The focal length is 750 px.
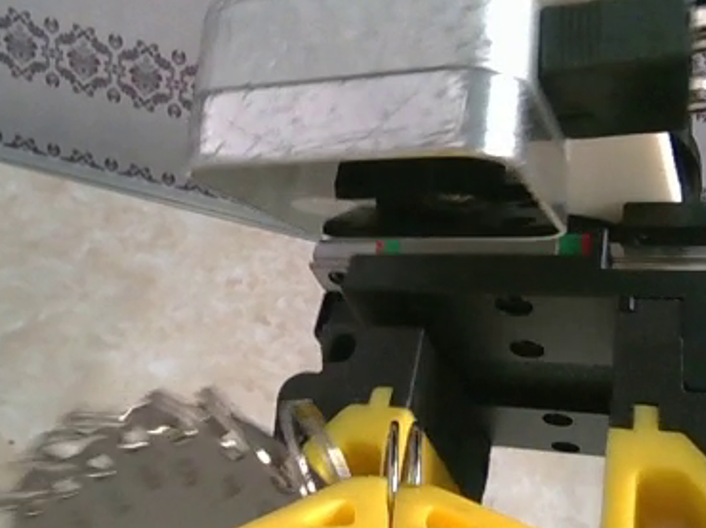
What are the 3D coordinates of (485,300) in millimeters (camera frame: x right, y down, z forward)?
(24, 6, 133)

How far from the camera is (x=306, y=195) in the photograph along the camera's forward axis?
0.104m

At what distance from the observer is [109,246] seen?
62.6 cm

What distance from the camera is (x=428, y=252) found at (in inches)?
5.66

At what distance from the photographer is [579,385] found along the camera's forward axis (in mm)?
153

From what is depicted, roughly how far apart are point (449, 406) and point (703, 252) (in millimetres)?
58

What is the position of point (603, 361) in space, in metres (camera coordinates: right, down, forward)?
(0.047, 0.018, 0.140)

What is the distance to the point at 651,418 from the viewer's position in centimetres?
11.4

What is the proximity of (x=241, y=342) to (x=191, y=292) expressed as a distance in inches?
2.55

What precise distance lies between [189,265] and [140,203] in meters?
0.094

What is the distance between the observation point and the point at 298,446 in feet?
0.442

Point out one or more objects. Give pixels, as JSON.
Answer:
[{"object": "keyring", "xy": [403, 454]}]

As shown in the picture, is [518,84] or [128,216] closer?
[518,84]

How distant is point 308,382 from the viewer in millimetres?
142

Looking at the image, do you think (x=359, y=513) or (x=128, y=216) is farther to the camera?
(x=128, y=216)

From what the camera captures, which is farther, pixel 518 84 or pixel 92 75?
pixel 92 75

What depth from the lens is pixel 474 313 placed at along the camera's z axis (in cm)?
13.7
